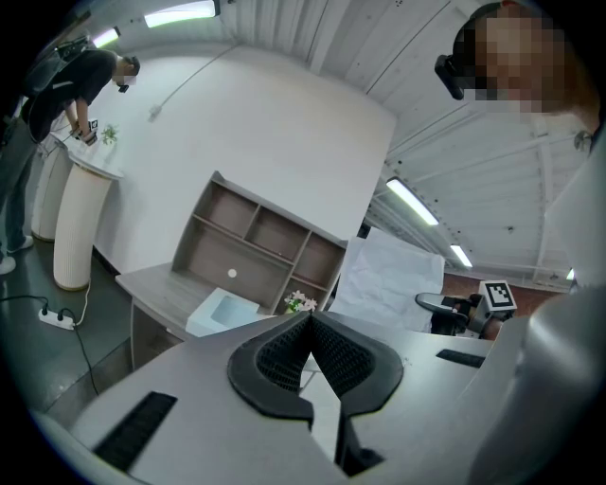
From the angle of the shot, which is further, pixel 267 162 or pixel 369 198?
pixel 369 198

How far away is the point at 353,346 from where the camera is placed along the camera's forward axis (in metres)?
0.064

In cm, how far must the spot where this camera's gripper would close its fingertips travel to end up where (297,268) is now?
80.9

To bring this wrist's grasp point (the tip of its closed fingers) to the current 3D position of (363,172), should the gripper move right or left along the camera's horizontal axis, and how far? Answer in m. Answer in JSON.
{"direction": "right", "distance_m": 0.435}

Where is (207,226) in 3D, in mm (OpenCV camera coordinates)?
(-602, -91, 769)

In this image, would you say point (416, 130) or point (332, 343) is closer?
point (332, 343)

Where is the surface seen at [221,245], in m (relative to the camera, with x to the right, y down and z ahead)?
(-0.520, 0.025, 0.795)

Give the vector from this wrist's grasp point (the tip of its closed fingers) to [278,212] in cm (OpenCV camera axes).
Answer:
(-15.7, -20.9, 63.8)

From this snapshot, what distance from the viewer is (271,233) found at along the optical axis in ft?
2.851

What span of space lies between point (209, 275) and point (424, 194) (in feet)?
10.295

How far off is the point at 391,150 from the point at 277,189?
181.3 centimetres

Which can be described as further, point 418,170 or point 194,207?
point 418,170

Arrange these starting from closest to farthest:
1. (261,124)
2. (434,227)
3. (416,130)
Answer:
(261,124)
(416,130)
(434,227)

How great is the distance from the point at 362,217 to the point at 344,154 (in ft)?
1.641

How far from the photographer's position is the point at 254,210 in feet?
2.759

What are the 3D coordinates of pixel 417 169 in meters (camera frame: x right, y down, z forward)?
(1.610, -1.062, 1.648)

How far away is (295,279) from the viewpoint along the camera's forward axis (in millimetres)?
900

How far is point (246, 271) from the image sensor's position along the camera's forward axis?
2.744 feet

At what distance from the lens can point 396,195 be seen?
2388 millimetres

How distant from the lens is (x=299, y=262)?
35.82 inches

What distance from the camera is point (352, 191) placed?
3.271 feet

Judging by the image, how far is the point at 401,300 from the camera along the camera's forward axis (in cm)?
24.9

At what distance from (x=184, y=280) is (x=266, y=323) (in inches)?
32.77

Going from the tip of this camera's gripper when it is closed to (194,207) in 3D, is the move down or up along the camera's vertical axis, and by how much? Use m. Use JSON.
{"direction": "up", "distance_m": 0.232}

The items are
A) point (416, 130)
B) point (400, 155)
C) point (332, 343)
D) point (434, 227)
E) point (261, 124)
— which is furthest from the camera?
point (434, 227)

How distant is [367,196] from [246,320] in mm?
1145

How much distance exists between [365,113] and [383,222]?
3066mm
